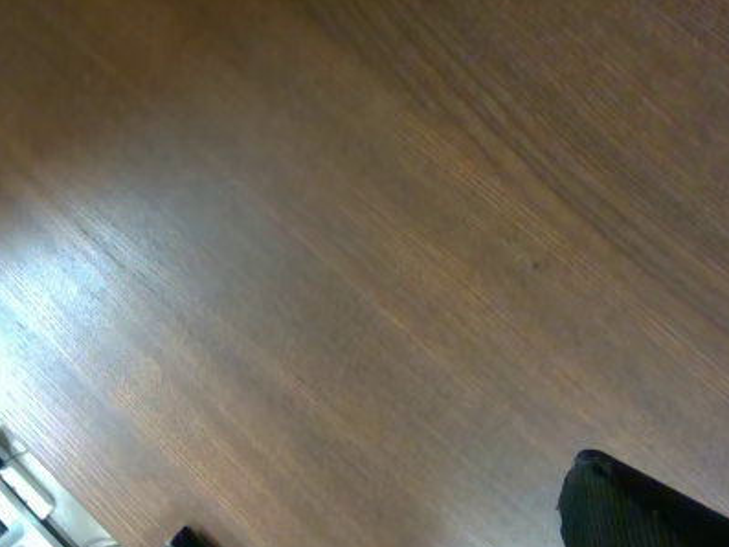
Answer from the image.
For this image, determine the depth of the spot at pixel [456, 98].
A. 17.3 cm
B. 32.3 cm
B

For this image, determine the depth of the spot at pixel [542, 79].
A. 16.9 cm
B. 31.3 cm
B

For this image, determine the depth of the spot at pixel [298, 347].
A. 76.8 cm
B. 8.7 cm
C. 18.0 cm
D. 37.2 cm
D

